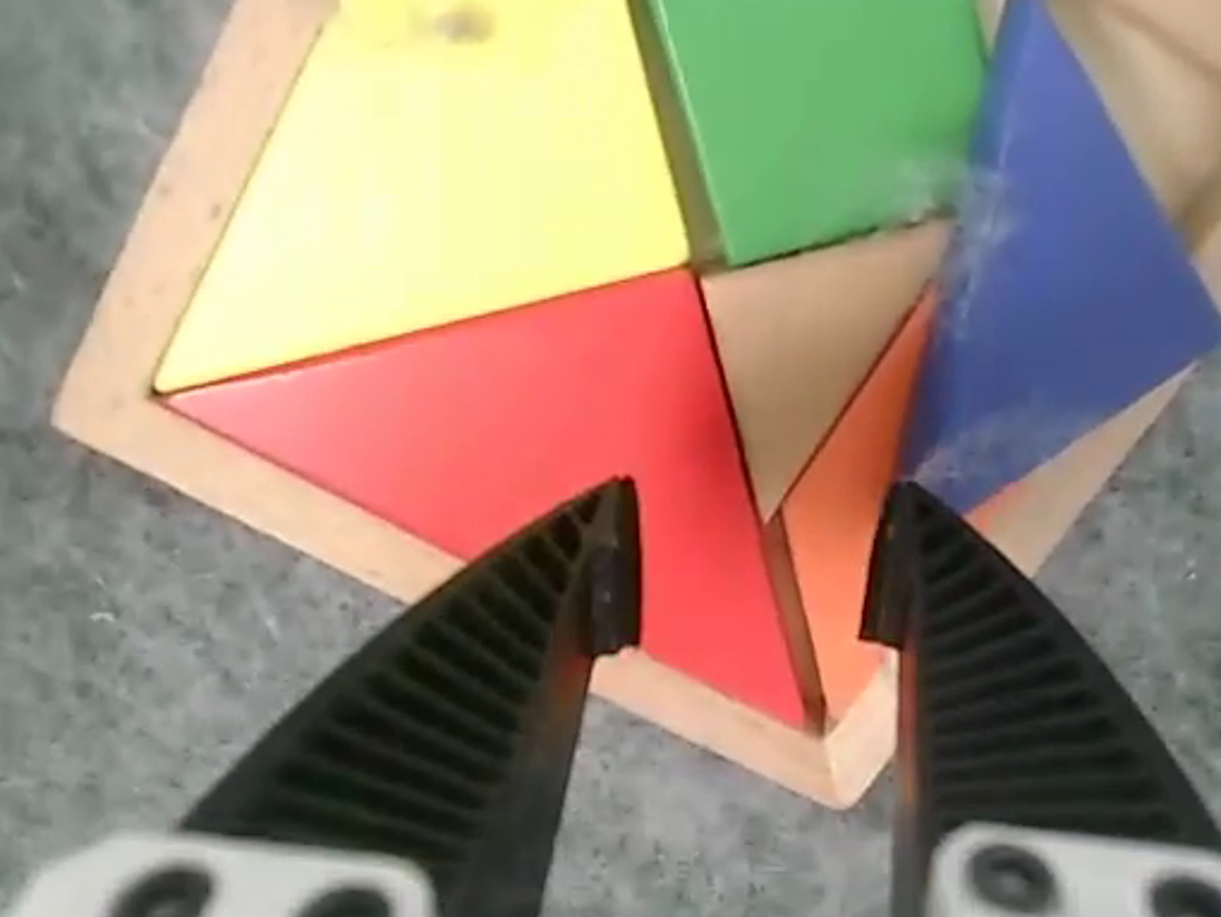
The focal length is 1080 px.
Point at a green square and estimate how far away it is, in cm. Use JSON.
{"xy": [815, 70], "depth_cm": 12.4}
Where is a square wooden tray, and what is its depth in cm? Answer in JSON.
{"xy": [207, 132], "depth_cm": 12.4}
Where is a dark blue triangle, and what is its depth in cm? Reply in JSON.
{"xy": [1054, 286], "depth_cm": 12.6}
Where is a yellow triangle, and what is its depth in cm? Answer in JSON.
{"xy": [470, 132], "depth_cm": 12.4}
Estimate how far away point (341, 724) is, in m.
0.088
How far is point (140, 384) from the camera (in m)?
0.132
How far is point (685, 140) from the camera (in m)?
0.126
